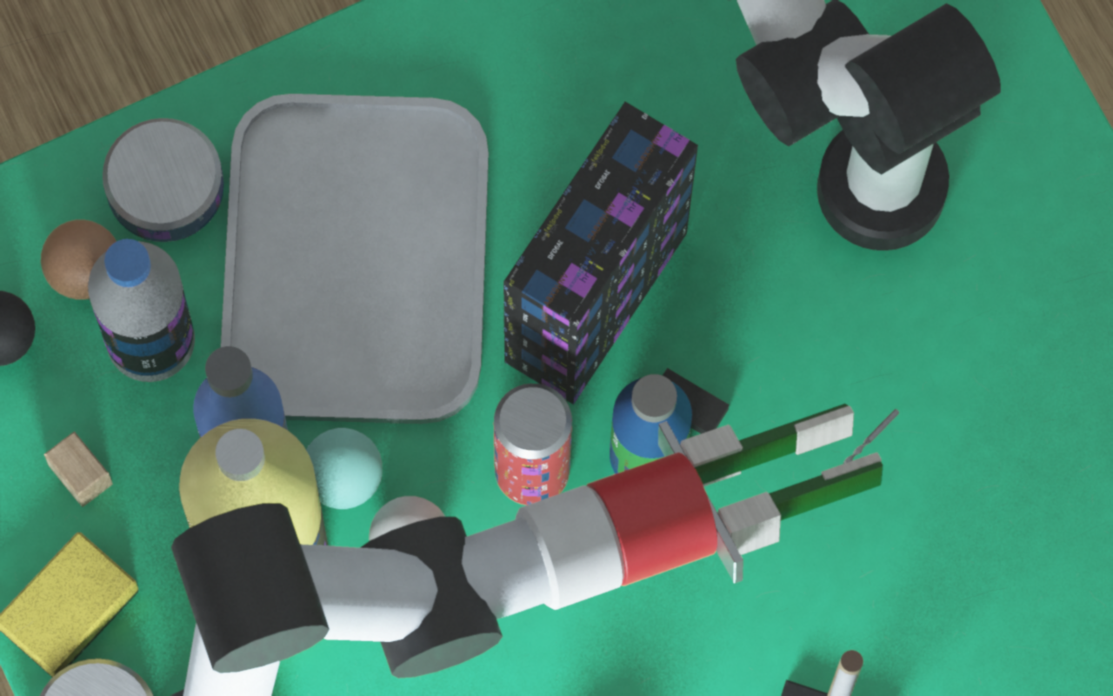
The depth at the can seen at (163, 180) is 2.86m.
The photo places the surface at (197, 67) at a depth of 3.72m.
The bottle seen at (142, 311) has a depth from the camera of 2.72m.
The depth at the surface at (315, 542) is 2.67m.
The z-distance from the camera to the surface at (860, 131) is 2.71m.
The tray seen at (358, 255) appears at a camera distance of 2.88m.
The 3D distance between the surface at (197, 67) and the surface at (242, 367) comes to 1.15m.
